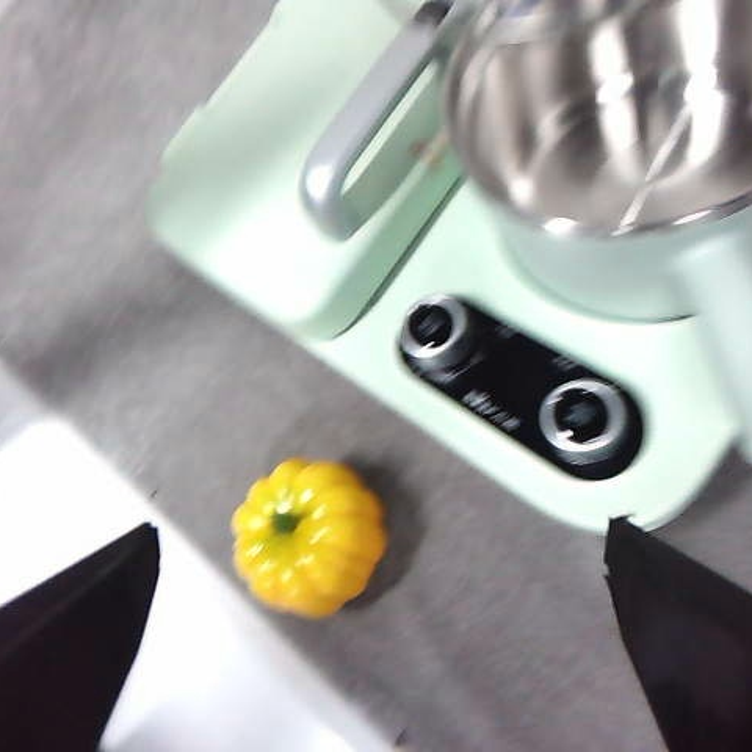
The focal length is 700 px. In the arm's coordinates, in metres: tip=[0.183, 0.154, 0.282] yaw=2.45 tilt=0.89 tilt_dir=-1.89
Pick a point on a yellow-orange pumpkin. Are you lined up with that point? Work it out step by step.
Yellow-orange pumpkin: at (309, 535)
Where the gripper would land, going straight down: (601, 651)
Gap right in the picture ≈ -0.129 m
Gap up in the picture ≈ 0.052 m
Picture right, in the arm's axes = (cos(yaw), sin(yaw)) = (cos(2.45), sin(2.45)) = (-0.770, 0.638)
Picture up, in the arm's axes = (-sin(yaw), cos(yaw)) = (-0.638, -0.770)
Move = gap right * picture right + gap up * picture up = -0.129 * (-0.770, 0.638) + 0.052 * (-0.638, -0.770) = (0.066, -0.122) m
New position = tip + move = (0.183, 0.154) + (0.066, -0.122) = (0.249, 0.032) m
Distance to move = sqrt(0.066^2 + (-0.122)^2) = 0.139 m
Lined up (within 0.02 m)? 0.139 >= 0.02, so no
